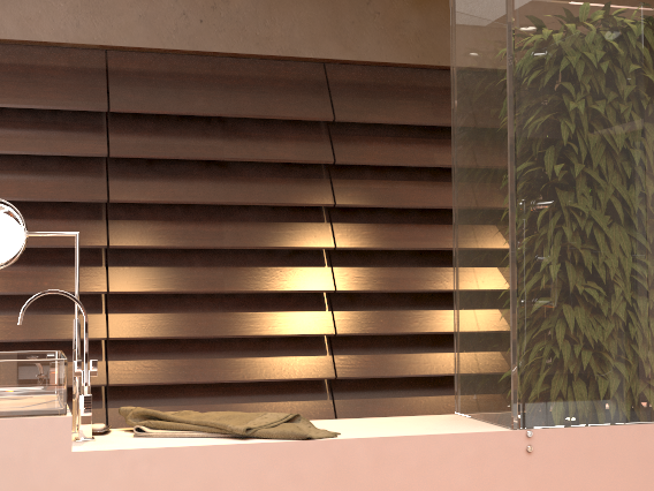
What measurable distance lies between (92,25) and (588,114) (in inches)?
95.2

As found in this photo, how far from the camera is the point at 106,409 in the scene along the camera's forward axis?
14.2 ft

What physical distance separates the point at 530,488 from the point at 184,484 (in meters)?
0.87

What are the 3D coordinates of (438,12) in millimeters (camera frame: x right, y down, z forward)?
(518, -1089, 4768)

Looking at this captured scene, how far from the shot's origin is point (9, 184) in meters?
4.13

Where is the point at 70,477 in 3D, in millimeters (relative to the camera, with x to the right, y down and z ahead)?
(-564, 510, 2244)

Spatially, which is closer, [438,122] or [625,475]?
[625,475]

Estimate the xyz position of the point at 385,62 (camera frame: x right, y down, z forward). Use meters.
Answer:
(0.27, -0.84, 4.69)

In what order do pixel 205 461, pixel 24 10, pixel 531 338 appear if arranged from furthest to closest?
pixel 24 10 → pixel 531 338 → pixel 205 461

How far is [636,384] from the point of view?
8.73ft

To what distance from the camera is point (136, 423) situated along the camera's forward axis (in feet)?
8.32

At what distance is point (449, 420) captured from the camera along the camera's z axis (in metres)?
2.76

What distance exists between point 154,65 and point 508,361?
245 cm

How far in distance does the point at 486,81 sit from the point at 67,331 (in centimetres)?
222

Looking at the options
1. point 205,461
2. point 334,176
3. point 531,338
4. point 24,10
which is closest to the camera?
point 205,461

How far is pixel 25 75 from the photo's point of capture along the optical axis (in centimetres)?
422

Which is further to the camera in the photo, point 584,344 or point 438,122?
point 438,122

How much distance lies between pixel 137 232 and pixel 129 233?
0.03 metres

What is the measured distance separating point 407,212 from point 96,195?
141 cm

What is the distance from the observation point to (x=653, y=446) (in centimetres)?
267

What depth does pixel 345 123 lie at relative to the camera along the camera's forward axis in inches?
183

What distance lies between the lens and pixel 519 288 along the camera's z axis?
258cm

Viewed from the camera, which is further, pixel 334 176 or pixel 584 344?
pixel 334 176
